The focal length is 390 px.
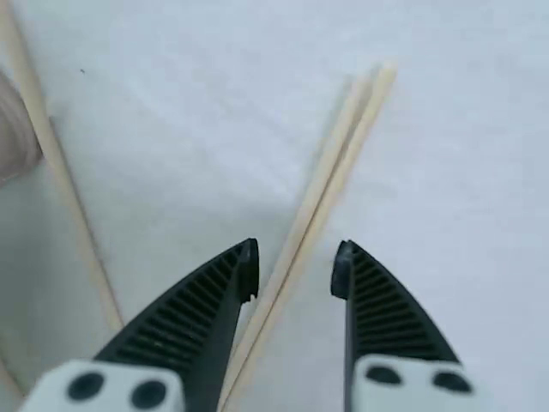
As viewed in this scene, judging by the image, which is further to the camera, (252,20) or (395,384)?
(252,20)

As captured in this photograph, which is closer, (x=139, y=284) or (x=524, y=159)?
(x=524, y=159)

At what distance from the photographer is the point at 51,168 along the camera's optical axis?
15.3 centimetres

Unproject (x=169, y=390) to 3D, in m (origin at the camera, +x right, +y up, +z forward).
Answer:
(-0.021, -0.034, 0.071)

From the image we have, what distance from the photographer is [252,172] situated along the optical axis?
14.9 centimetres

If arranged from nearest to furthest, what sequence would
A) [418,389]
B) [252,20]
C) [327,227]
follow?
1. [418,389]
2. [252,20]
3. [327,227]

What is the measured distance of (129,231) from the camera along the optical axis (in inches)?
6.38

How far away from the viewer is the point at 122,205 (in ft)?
0.518

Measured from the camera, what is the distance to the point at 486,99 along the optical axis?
134mm

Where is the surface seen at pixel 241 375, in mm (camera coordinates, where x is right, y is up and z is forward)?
(-20, -82, 188)

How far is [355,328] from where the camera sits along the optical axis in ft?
0.299

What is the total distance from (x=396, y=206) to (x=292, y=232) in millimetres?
42

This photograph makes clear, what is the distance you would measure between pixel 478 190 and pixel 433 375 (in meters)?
0.092

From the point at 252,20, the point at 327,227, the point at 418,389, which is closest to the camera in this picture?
the point at 418,389

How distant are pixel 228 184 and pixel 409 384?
10.0cm

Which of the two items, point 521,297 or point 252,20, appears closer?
point 252,20

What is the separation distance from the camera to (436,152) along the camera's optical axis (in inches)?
5.58

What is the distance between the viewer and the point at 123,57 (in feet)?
0.450

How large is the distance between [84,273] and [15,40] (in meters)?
0.095

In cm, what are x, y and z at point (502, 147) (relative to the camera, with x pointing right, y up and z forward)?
(7.9, 2.1, 14.0)

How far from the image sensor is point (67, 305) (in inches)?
7.02

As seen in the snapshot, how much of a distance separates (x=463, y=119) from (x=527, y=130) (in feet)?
0.075

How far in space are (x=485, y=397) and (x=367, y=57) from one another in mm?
105
